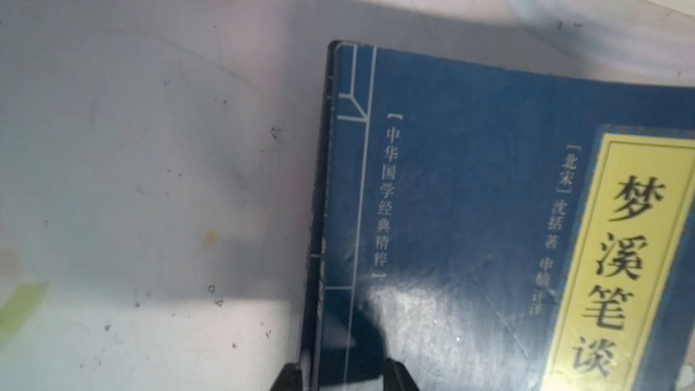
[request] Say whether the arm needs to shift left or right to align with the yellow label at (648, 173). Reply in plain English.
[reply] Right, no doubt.
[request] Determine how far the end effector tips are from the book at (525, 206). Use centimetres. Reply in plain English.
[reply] 7.9 cm.
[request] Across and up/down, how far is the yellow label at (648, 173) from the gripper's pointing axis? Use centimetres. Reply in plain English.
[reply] Shift 9.8 cm right and 5.7 cm up.
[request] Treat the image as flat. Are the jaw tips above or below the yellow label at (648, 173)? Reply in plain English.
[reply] In the image, the jaw tips are below the yellow label at (648, 173).
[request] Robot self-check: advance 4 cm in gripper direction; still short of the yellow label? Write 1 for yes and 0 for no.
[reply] 0
